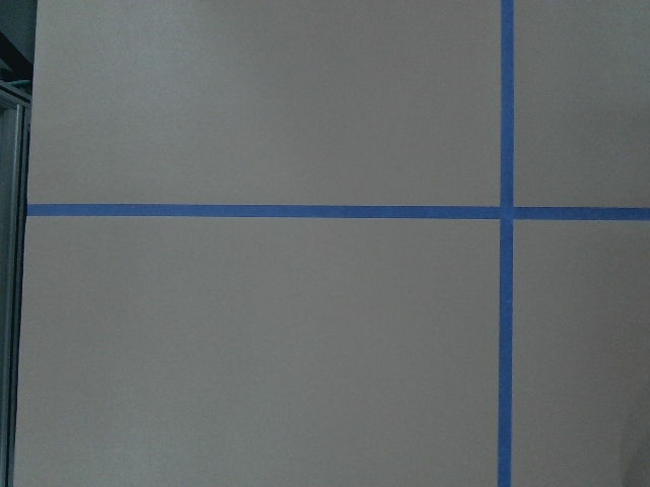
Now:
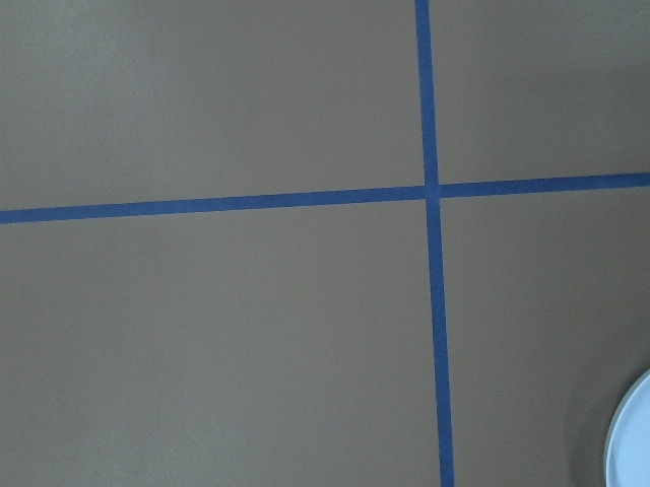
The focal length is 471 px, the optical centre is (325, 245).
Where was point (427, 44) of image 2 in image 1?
[509, 76]
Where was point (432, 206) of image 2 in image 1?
[505, 226]
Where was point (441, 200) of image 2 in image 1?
[514, 221]
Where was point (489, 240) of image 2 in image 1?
[558, 262]
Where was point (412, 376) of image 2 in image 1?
[477, 386]
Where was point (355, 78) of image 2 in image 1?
[441, 103]
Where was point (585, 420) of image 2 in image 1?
[641, 439]
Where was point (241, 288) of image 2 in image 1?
[320, 291]
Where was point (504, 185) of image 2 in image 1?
[575, 211]
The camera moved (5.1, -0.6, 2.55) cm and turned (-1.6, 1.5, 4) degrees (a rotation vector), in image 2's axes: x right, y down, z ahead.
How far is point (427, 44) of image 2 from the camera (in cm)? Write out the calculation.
Same point in image 1: (509, 76)
Lens distortion: small
Without the rotation = (509, 76) rotated by (1.6, -1.5, -4) degrees = (484, 51)
Disparity in x = 484 − 427 = 57 px
Pixels from centre = 484 − 325 = 159 px
Depth = (focal length × move right − pixels from centre × move ahead) ÷ disparity = (471 × 5.1 − 159 × 2.55) ÷ 57 = (2402.1 − 405.45) ÷ 57 = 1996.65 ÷ 57 = 35.0 cm
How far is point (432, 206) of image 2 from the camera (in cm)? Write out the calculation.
Same point in image 1: (505, 226)
Lens distortion: small
Without the rotation = (505, 226) rotated by (1.6, -1.5, -4) degrees = (489, 201)
Disparity in x = 489 − 432 = 57 px
Pixels from centre = 489 − 325 = 164 px
Depth = (focal length × move right − pixels from centre × move ahead) ÷ disparity = (471 × 5.1 − 164 × 2.55) ÷ 57 = (2402.1 − 418.2) ÷ 57 = 1983.9 ÷ 57 = 34.8 cm
